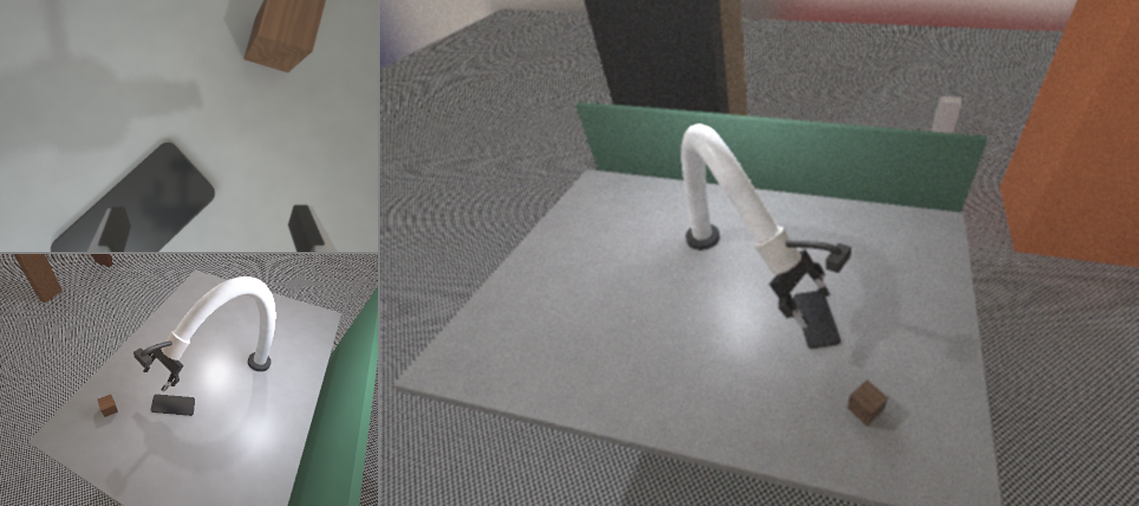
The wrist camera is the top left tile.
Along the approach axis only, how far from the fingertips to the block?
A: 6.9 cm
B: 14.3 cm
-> B
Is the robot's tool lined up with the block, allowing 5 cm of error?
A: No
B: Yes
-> A
